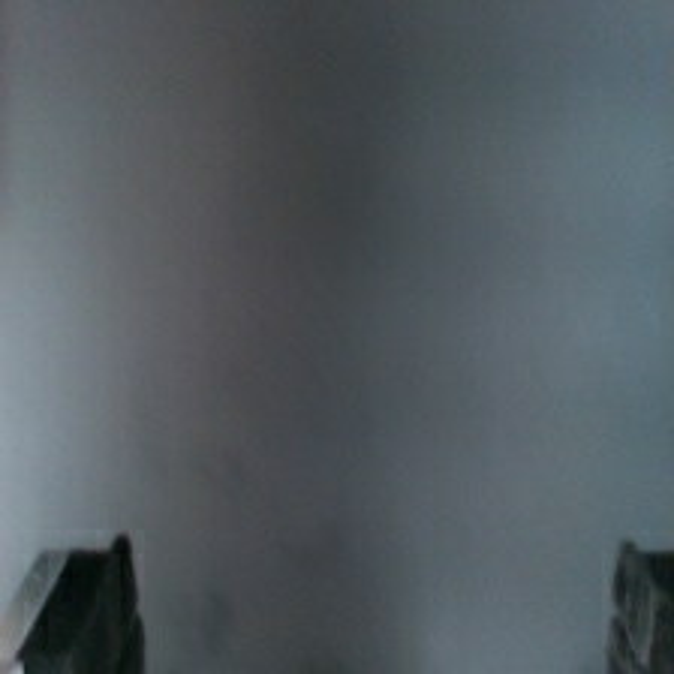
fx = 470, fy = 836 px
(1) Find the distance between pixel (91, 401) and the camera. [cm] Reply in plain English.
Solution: Looking through the camera, pixel (91, 401) is about 16.5 cm away.
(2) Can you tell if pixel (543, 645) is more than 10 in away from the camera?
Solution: no
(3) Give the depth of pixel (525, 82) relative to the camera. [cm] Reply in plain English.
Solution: In camera coordinates, pixel (525, 82) has a depth of 15.3 cm.
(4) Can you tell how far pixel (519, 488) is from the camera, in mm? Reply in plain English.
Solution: In this image, the depth of pixel (519, 488) is roughly 176 mm.
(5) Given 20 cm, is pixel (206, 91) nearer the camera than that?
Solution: yes
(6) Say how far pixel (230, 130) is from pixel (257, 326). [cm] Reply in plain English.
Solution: Between pixel (230, 130) and pixel (257, 326), the distance is 3.7 cm.
